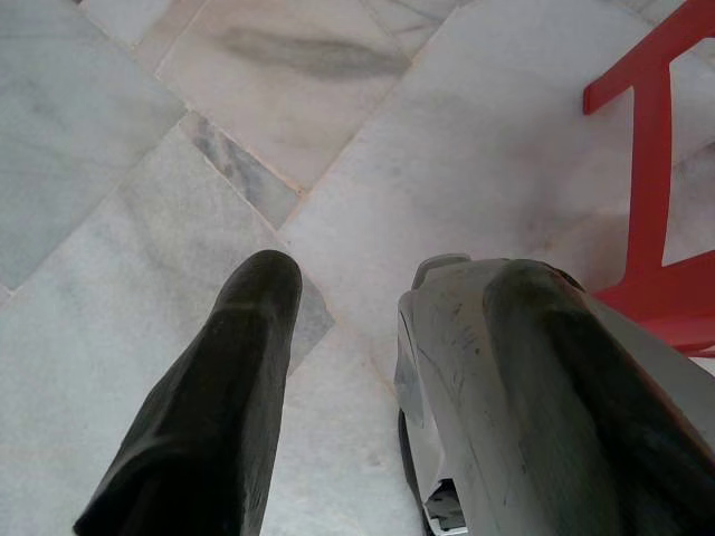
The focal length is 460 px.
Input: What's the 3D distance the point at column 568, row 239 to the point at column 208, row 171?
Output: 449 mm.
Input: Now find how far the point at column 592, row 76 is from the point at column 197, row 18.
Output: 525 mm.
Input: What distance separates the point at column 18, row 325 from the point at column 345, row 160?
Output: 453 mm.
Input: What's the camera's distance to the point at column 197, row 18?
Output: 600 mm.
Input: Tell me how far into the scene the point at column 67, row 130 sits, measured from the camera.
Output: 586 mm.
